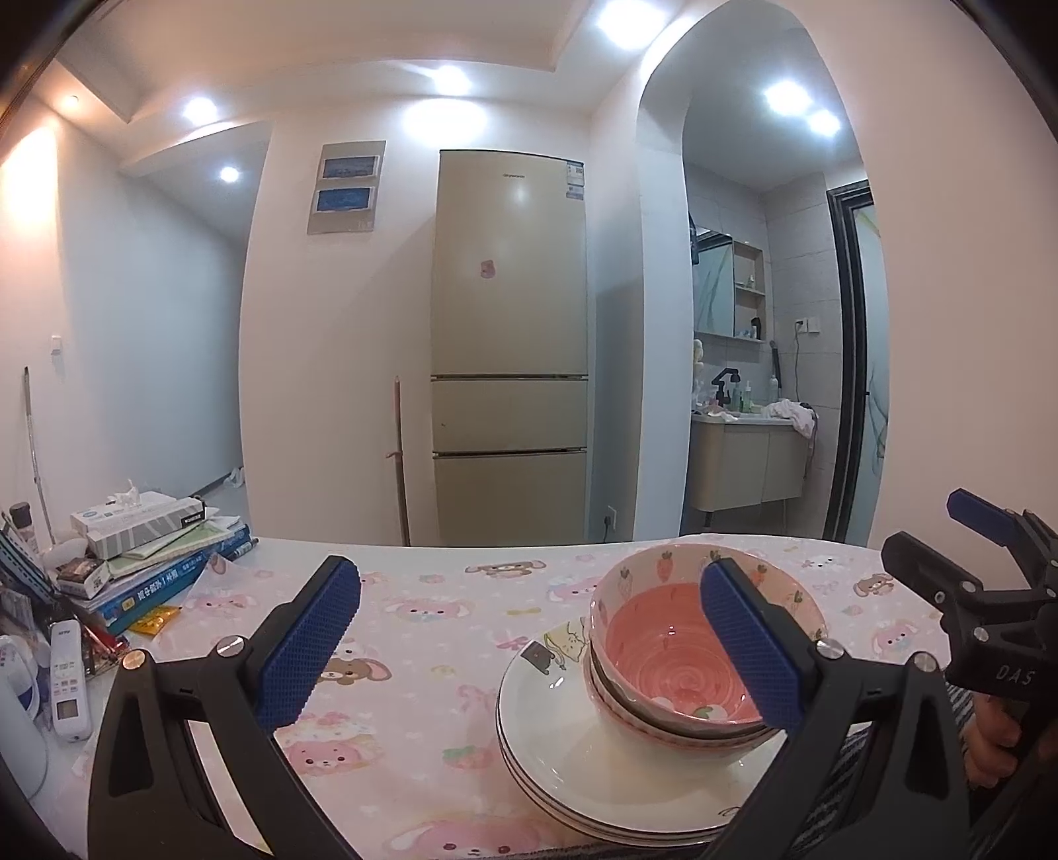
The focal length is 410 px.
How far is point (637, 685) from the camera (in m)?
0.180
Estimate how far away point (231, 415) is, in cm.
319.8
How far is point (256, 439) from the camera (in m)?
1.542
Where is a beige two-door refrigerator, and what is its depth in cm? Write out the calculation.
Location: (508, 300)
Endpoints: (432, 348), (587, 348)
Span in pixels = 587 - 432 = 155 px
Actual span ≈ 50.9 cm
Depth = focal length · actual span / span in pixels = 410 · 50.9 / 155 = 134.6 cm
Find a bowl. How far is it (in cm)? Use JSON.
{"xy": [662, 661], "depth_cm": 19.5}
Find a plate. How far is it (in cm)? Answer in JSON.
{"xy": [615, 777], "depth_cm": 16.6}
